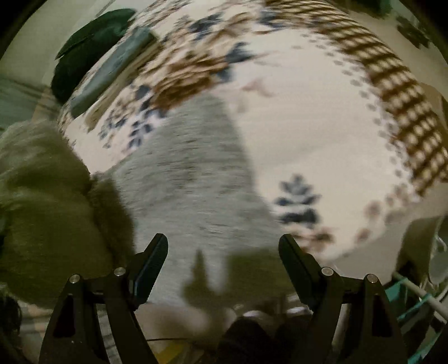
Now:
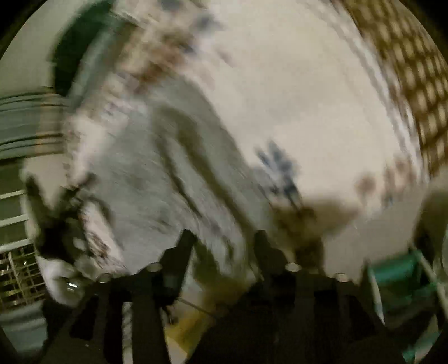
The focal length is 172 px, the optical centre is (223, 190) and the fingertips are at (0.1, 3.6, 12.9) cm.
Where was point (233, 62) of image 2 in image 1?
[264, 96]
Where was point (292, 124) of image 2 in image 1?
[313, 157]
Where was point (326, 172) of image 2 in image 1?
[341, 199]
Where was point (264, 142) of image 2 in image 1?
[288, 172]
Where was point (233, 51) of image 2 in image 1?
[265, 85]
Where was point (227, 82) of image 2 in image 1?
[257, 114]
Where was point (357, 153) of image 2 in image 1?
[366, 183]
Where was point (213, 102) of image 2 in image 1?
[240, 131]
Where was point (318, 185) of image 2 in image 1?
[333, 210]
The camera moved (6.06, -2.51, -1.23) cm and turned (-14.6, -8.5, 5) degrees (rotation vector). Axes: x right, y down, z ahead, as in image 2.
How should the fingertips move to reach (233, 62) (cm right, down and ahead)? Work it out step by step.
Match in image 1: (264, 96)
Lens distortion: too large to triangulate
Depth by eye: about 18.2 cm
Right of the camera: about 1.2 cm
Down from the camera: about -17.0 cm
Offset = (right, down, depth) - fingertips = (1.2, -17.0, 18.2) - (0.1, 3.6, 12.9) = (1.1, -20.6, 5.3) cm
Would the fingertips close on that exact spot? no
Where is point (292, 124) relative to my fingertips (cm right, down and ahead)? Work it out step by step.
Match in image 1: (313, 157)
Lens distortion: too large to triangulate
Depth by eye: about 17.4 cm
Right of the camera: about 7.9 cm
Down from the camera: about -7.5 cm
Offset = (right, down, depth) - fingertips = (7.9, -7.5, 17.4) - (0.1, 3.6, 12.9) = (7.8, -11.1, 4.5) cm
Would the fingertips close on that exact spot? no
